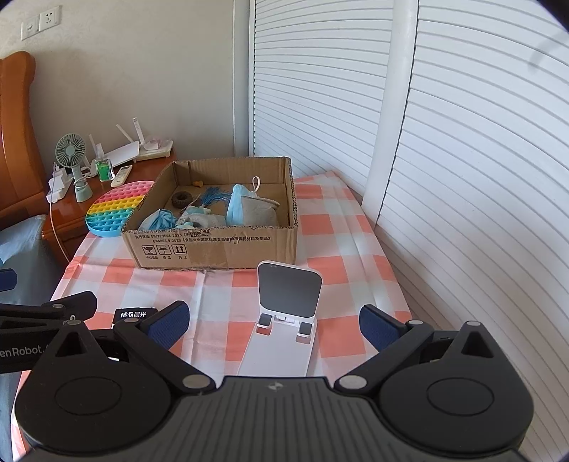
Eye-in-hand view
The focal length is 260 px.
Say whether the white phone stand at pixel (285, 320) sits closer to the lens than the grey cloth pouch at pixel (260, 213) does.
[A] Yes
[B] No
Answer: A
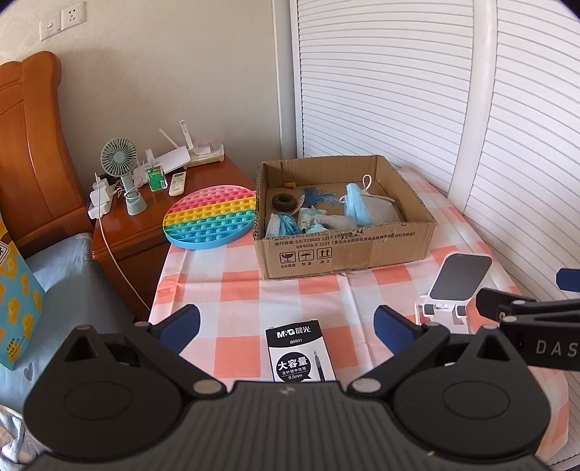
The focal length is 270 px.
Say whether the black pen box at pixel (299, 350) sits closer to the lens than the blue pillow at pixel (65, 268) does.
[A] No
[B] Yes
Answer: B
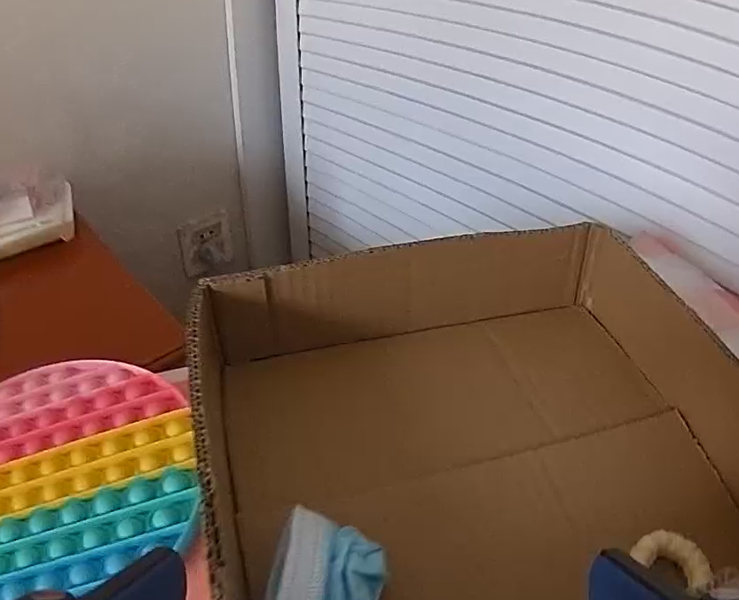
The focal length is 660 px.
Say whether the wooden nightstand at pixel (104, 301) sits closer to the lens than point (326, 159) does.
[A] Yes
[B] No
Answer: A
